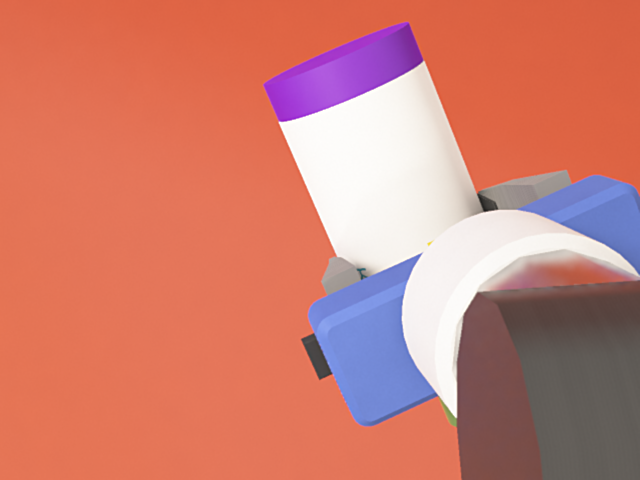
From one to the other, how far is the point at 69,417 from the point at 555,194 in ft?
4.345

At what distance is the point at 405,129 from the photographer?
1.205 ft

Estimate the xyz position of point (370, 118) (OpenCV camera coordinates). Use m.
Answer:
(0.018, -0.043, 0.363)

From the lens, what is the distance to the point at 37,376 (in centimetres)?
156.5

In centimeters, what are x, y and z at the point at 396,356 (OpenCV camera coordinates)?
(2.2, 3.4, 29.6)

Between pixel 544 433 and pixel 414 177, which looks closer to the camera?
pixel 544 433

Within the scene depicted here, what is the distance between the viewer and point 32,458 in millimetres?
1493

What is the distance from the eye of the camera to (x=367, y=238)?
1.240 ft

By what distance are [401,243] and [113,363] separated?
1.268 meters

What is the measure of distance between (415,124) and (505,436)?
0.685 feet

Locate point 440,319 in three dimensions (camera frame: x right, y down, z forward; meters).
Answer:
(0.030, 0.020, 0.253)

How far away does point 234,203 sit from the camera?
1749 mm

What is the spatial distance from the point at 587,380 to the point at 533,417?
1.1 centimetres

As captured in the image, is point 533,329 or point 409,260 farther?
point 409,260

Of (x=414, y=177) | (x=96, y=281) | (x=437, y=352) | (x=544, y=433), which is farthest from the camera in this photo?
(x=96, y=281)

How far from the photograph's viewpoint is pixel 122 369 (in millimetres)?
1574

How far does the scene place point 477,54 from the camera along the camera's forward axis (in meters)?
1.950

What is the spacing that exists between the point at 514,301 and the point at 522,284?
5.9 cm

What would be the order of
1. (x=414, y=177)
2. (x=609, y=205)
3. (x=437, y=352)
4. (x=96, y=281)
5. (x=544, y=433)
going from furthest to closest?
1. (x=96, y=281)
2. (x=414, y=177)
3. (x=609, y=205)
4. (x=437, y=352)
5. (x=544, y=433)

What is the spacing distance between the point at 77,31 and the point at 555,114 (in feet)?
3.007

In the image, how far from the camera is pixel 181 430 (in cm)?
152.1

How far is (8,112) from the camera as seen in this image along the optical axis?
185.1 cm

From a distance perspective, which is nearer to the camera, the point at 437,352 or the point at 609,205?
the point at 437,352
